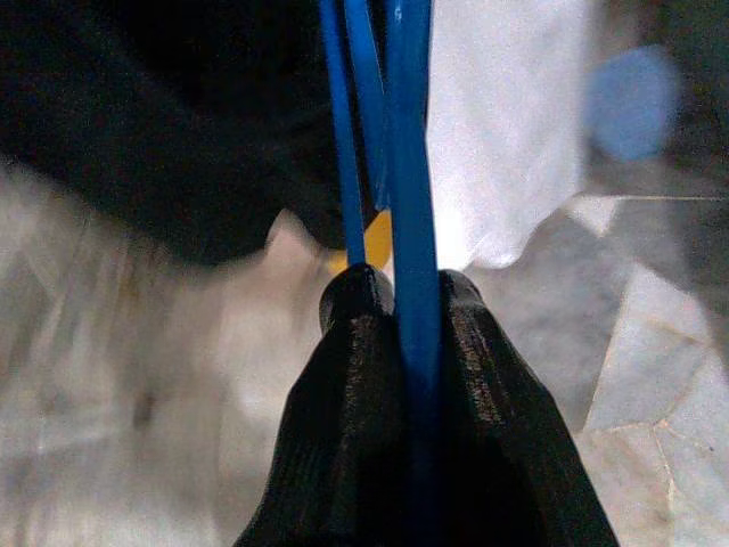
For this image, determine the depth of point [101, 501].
Roughly 823 mm
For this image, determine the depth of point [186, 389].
Roughly 885 mm
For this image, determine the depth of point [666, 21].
Roughly 840 mm
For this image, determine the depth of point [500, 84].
Roughly 493 mm
